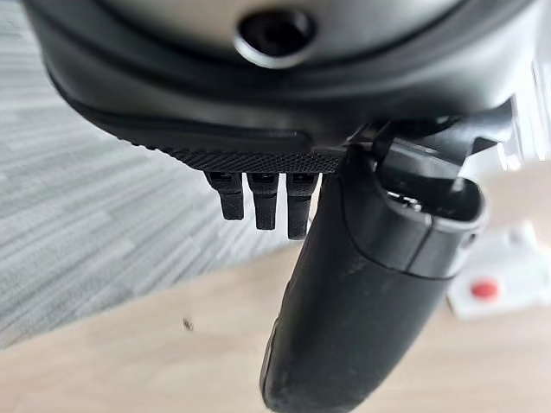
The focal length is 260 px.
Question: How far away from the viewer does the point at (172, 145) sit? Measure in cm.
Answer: about 7 centimeters

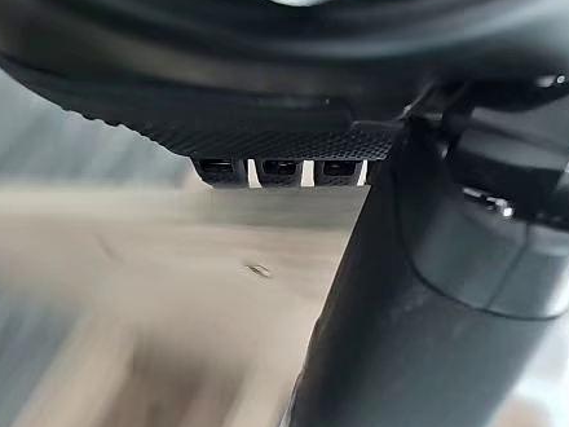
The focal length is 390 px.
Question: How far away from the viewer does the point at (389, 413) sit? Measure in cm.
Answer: about 7 centimeters

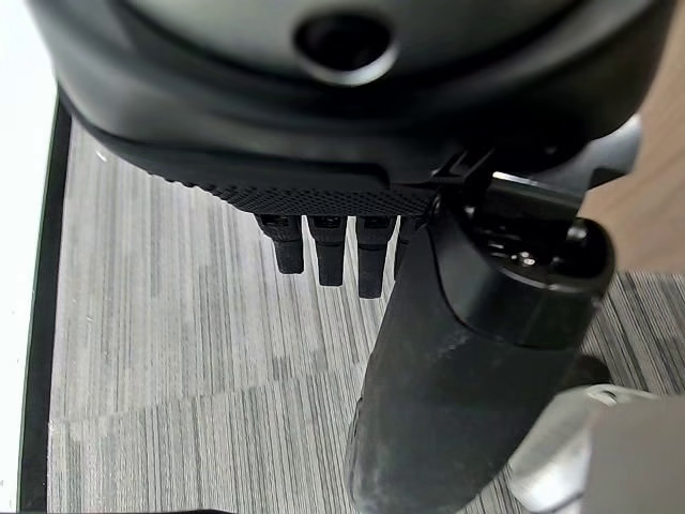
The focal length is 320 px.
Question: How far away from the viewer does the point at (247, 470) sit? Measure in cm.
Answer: about 46 centimeters

